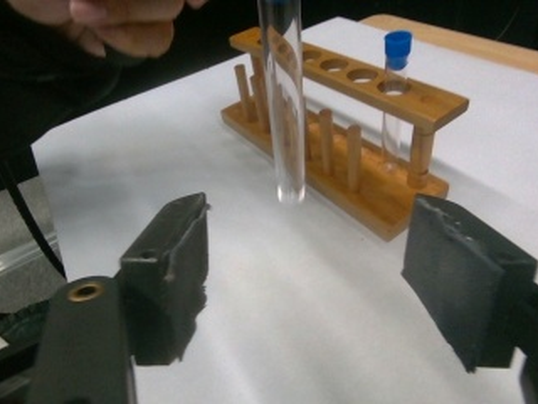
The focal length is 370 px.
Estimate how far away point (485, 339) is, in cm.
7.3
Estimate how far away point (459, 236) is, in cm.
7.8
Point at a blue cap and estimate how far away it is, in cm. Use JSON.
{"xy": [397, 39], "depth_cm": 22.1}
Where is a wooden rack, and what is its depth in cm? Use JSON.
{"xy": [372, 191], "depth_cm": 28.1}
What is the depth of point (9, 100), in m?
0.254
